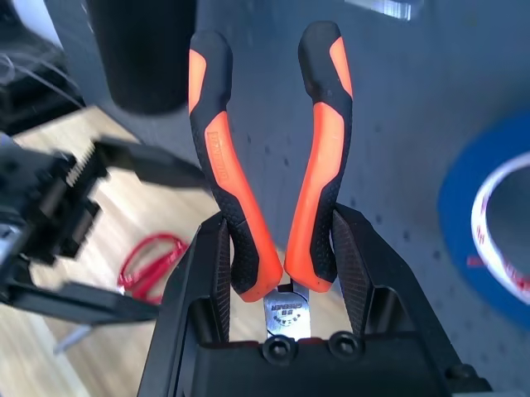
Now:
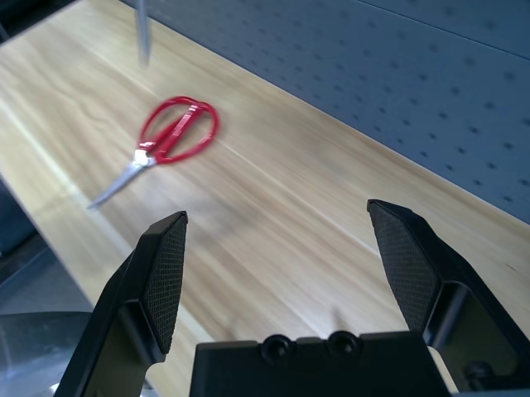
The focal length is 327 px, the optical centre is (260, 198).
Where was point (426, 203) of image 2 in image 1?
hidden
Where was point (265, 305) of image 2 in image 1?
out of view
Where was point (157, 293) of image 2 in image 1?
on the gripper
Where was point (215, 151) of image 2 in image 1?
hidden
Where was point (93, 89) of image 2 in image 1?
hidden
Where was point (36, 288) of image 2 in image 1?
out of view
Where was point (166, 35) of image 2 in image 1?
hidden
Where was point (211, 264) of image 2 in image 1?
out of view
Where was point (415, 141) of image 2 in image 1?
hidden
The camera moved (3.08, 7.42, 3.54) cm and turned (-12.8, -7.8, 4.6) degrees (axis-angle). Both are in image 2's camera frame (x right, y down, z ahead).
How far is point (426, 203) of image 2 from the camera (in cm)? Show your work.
Match in image 1: hidden, so can't triangulate
Depth ≈ 28.3 cm
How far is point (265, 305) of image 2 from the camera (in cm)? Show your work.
Match in image 1: out of view, so can't triangulate
Depth ≈ 26.3 cm
